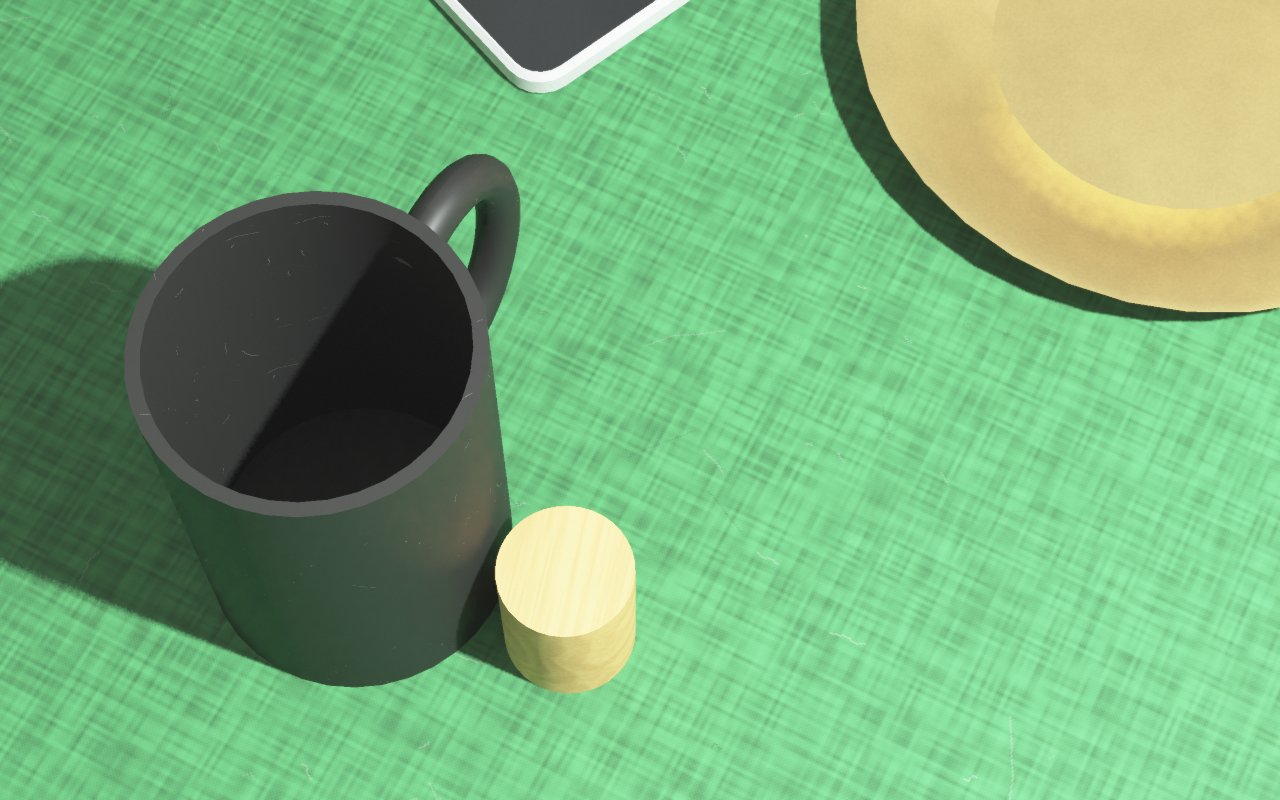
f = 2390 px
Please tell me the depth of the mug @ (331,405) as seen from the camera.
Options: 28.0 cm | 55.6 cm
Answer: 55.6 cm
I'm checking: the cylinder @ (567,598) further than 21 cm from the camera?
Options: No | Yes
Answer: Yes
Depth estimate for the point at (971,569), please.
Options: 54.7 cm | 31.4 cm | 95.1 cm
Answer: 54.7 cm
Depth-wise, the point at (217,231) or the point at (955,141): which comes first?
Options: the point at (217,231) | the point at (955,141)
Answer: the point at (217,231)
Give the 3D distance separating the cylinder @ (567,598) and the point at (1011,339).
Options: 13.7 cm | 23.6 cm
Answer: 13.7 cm
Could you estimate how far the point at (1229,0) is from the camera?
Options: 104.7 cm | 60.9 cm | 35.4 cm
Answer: 60.9 cm
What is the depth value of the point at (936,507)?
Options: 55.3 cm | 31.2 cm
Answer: 55.3 cm
